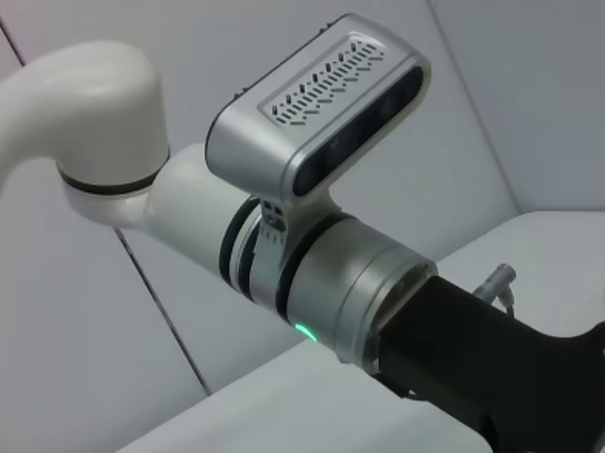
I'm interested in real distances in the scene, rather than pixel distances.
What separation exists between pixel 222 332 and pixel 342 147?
580 mm

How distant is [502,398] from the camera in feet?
1.134

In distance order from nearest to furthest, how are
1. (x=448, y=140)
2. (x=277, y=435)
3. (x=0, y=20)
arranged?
(x=277, y=435), (x=0, y=20), (x=448, y=140)

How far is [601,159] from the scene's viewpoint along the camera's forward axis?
2.686 feet

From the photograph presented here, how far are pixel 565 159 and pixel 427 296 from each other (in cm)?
52.9

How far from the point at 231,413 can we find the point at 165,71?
318mm

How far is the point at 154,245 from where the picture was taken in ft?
2.877

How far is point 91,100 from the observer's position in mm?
441

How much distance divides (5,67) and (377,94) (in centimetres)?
57.0

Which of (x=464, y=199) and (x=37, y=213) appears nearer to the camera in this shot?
(x=37, y=213)

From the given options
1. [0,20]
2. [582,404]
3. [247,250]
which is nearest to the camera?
[582,404]

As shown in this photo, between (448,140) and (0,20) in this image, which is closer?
(0,20)

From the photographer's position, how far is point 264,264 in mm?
414

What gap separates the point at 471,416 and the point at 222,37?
1.996ft

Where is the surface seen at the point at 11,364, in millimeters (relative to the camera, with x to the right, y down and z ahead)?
(-257, 123, 840)

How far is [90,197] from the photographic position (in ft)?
1.552

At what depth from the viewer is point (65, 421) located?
2.806 feet

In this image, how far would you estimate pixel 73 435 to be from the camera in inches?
33.76

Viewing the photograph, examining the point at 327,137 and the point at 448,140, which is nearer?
the point at 327,137

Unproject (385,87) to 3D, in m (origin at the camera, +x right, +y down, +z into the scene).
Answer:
(0.031, -0.052, 0.349)

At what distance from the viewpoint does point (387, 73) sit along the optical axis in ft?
1.155

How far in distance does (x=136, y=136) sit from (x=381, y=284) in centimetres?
14.8

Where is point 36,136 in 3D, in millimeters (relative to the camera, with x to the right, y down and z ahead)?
(-124, -42, 449)
